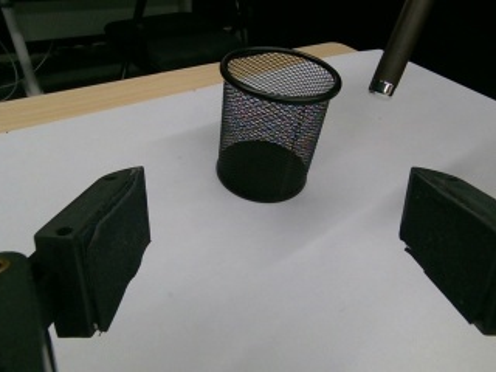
[INFO] the cup - width: 7.5 centimetres
[INFO] the cup z distance from camera: 29.3 centimetres
[INFO] physical length of the cup: 12.6 centimetres
